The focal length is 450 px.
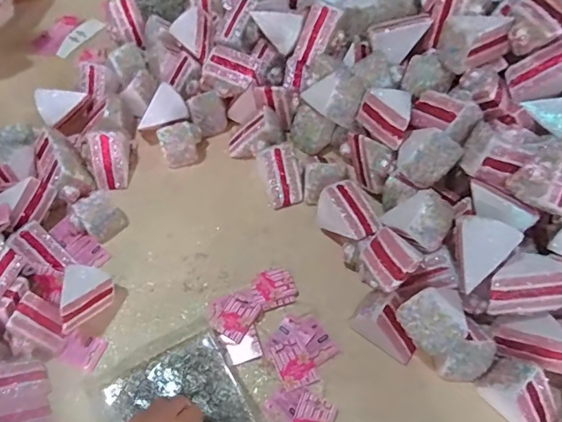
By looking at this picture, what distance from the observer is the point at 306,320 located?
0.60 metres

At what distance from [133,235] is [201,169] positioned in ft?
0.53

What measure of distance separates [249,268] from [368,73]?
0.35 m

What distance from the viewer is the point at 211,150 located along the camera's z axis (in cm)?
77.4

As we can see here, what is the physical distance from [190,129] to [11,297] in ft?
1.20

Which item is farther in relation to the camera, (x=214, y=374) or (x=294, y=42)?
(x=294, y=42)

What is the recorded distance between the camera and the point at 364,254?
578 mm

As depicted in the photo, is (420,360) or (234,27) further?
(234,27)

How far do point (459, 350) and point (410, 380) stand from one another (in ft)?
0.27

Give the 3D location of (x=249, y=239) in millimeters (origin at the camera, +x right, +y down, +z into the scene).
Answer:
(-51, 47, 680)

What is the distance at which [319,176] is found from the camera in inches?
26.42

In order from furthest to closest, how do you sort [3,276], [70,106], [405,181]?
1. [70,106]
2. [405,181]
3. [3,276]

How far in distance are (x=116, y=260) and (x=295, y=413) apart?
35.0 cm

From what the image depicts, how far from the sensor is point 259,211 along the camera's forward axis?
27.50 inches

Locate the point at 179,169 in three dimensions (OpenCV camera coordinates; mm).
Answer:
(-174, -65, 756)

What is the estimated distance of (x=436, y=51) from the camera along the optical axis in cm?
72.4

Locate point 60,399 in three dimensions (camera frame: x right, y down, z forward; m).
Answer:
(-0.294, 0.251, 0.541)

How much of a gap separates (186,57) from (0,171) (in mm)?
364

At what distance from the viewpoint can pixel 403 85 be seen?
734mm

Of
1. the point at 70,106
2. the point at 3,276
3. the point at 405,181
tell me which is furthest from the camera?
the point at 70,106

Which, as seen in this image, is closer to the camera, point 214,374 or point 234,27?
point 214,374

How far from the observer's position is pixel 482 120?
2.090ft

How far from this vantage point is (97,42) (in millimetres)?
922
